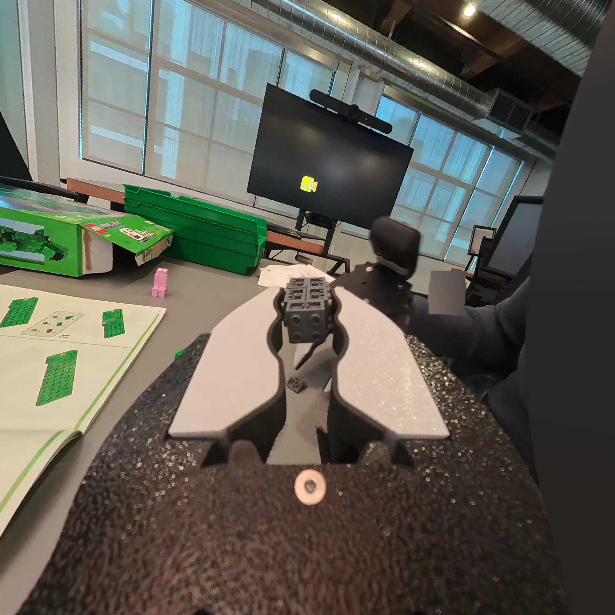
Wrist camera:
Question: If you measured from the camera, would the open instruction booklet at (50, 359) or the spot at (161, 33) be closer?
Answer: the open instruction booklet at (50, 359)

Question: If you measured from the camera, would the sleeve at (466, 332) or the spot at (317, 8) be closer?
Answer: the sleeve at (466, 332)

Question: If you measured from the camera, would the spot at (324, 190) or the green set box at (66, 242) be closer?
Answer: the green set box at (66, 242)

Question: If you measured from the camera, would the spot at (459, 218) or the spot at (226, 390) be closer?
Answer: the spot at (226, 390)

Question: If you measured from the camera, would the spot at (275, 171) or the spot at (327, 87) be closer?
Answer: the spot at (275, 171)

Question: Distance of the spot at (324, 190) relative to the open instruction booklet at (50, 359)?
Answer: 295 cm

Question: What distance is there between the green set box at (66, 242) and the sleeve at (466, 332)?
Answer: 57 cm

